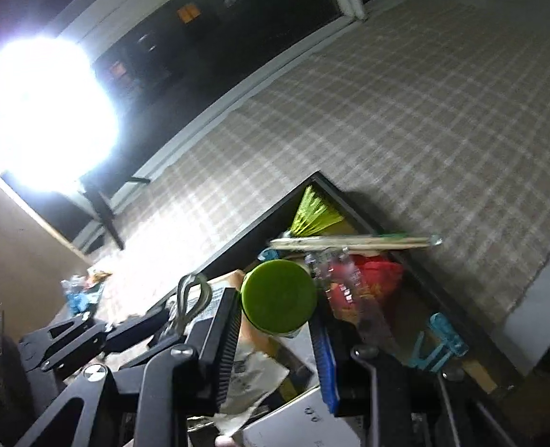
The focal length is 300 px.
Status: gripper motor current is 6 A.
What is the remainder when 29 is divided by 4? 1
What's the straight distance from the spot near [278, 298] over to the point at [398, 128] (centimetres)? 41.7 centimetres
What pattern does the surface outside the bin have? It has a grid-like, woven-looking pattern of light and dark lines.
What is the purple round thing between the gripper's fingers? It's green, not purple; it looks like a round disc or lid.
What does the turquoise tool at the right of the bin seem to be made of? It seems to be made of plastic.
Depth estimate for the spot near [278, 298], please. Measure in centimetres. 10.1 centimetres
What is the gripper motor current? 6 A
